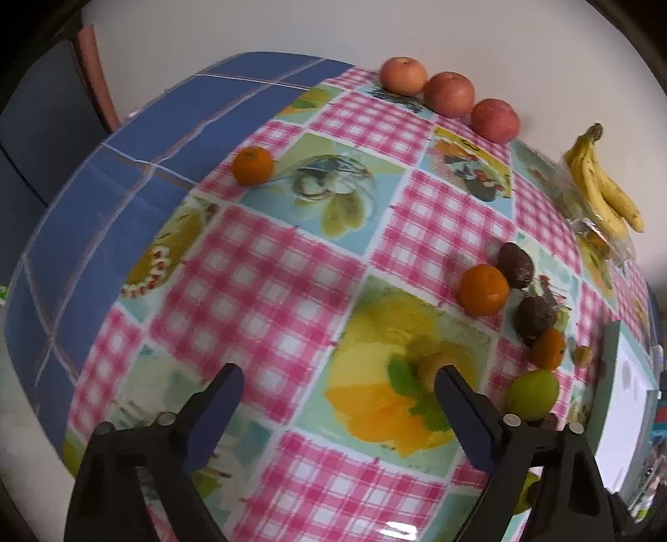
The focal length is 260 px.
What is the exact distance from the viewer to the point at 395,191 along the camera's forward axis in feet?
0.697

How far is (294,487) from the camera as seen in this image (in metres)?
0.125

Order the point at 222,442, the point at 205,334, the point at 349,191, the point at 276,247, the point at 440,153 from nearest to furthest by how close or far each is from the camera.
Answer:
the point at 222,442
the point at 205,334
the point at 276,247
the point at 349,191
the point at 440,153

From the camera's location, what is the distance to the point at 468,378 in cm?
16.2

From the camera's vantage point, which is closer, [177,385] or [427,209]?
[177,385]

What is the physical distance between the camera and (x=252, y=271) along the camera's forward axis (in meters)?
0.173

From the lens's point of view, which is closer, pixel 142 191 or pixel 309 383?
pixel 309 383

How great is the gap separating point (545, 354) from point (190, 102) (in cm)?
52.0

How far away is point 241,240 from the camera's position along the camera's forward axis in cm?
18.0

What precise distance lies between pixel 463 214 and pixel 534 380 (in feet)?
0.518

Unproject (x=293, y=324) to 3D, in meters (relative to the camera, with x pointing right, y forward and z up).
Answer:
(-0.029, 0.163, -0.020)

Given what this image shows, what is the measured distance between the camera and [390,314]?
173 mm

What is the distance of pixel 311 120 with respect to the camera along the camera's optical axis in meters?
0.239

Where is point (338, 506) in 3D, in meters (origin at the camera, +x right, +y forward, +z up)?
(0.001, 0.122, -0.137)

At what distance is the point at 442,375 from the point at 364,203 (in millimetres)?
153

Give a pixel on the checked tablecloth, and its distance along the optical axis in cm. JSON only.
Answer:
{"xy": [267, 274], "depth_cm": 17.3}

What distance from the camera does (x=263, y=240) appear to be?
0.182m

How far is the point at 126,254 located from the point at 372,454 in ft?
0.815
